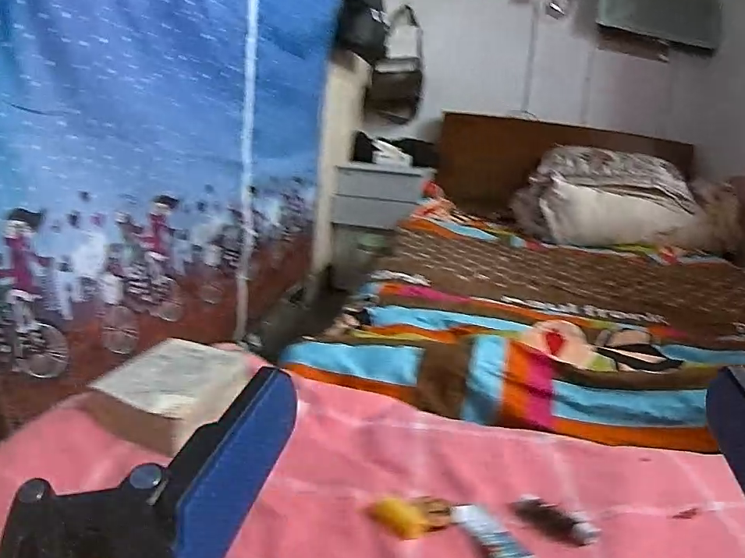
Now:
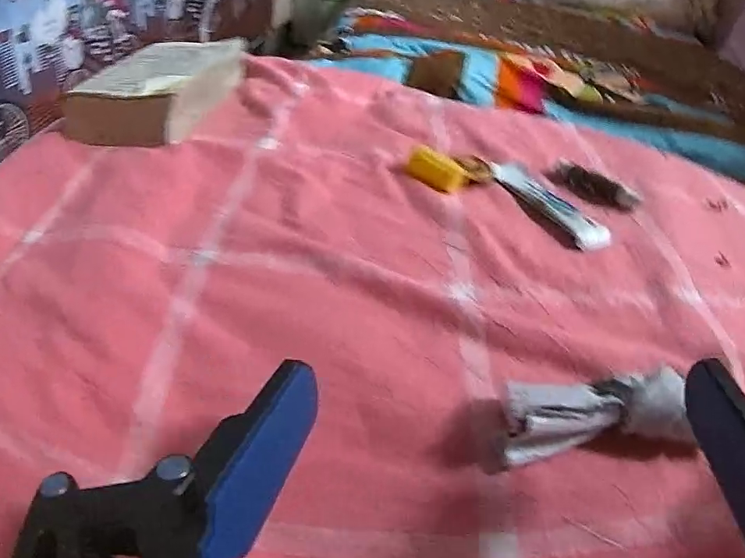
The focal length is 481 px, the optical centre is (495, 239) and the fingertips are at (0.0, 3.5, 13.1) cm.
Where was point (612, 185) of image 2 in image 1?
[570, 520]
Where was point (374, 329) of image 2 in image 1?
out of view
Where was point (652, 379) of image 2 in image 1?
out of view
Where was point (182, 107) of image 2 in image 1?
[189, 423]
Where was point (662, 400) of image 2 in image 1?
out of view
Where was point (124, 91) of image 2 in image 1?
[138, 401]
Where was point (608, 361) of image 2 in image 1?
out of view
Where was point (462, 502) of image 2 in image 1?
out of view
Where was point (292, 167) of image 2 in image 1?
[275, 505]
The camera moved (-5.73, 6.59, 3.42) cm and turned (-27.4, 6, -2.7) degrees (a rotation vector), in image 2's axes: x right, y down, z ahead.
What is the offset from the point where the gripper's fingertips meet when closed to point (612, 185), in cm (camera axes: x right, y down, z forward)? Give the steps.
Same point in image 1: (570, 520)
Lens distortion: large, but it mostly cancels out here
Corrected for the turn = (570, 520) rotated by (27.4, -6, 2.7) degrees = (505, 264)
Shift in x = 505 - 612 = -107 px
Pixels from centre = 505 - 495 = 10 px
Depth = (focal length · move right - pixels from centre · move ahead) / shift = (481 · (-5.73) - 10 · 3.42) / (-107) = (-2756.13 - 34.2) / (-107) = -2790.33 / (-107) = 26.1 cm
Right of the camera ≈ 6.5 cm
Down from the camera ≈ -3.0 cm
Offset = (right, down, depth) - fingertips = (6.5, -3.0, 26.1) - (0.0, 3.5, 13.1) = (6.5, -6.5, 13.0) cm
Between the fingers? no
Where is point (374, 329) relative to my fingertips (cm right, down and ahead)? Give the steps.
Same point in image 1: out of view, so can't triangulate
Depth ≈ 16.0 cm
Right of the camera ≈ -4.2 cm
Down from the camera ≈ 3.1 cm
Offset = (right, down, depth) - fingertips = (-4.2, 3.1, 16.0) - (0.0, 3.5, 13.1) = (-4.2, -0.4, 2.9) cm
Between the fingers? no
